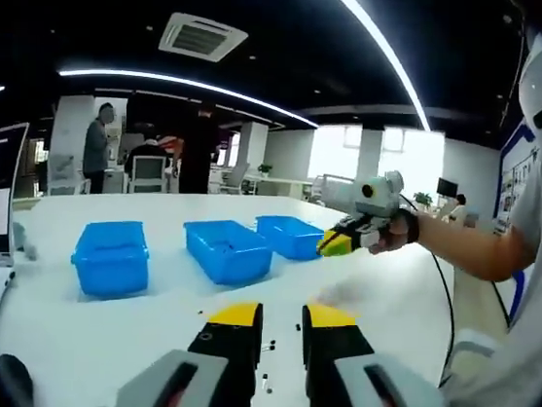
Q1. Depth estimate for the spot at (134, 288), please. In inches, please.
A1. The spot at (134, 288) appears at a camera distance of 8.8 in.

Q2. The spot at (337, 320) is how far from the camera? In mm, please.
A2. From where the picture was taken, the spot at (337, 320) is about 79 mm away.

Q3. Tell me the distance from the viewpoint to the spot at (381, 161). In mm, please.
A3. From where the picture was taken, the spot at (381, 161) is about 4326 mm away.

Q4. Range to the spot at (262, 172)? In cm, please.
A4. Looking through the camera, the spot at (262, 172) is about 485.9 cm away.

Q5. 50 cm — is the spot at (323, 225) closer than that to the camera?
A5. Nope.

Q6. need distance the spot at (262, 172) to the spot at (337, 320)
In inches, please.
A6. A straight line from the spot at (262, 172) to the spot at (337, 320) would be 190.9 in long.

